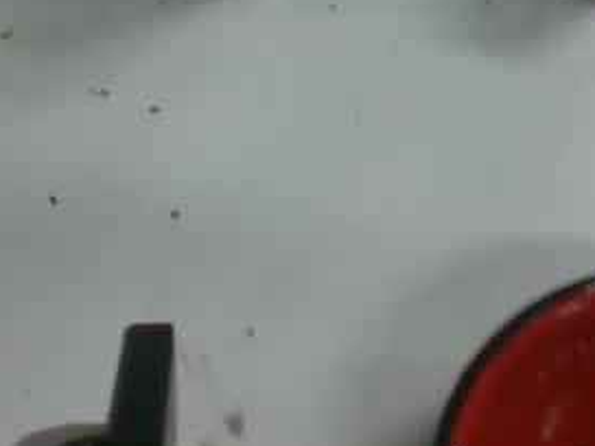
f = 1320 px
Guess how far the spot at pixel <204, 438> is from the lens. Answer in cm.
42.3 cm.
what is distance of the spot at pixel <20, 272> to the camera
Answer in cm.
44.2 cm.
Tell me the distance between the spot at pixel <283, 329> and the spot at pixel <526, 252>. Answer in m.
0.088 m.
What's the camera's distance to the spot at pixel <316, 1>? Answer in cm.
49.6 cm.
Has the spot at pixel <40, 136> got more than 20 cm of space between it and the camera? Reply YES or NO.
YES.
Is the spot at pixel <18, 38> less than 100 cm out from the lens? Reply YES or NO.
YES.
